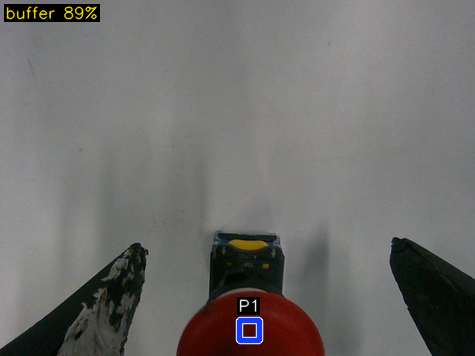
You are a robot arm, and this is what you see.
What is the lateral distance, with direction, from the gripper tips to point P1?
left by 0.8cm
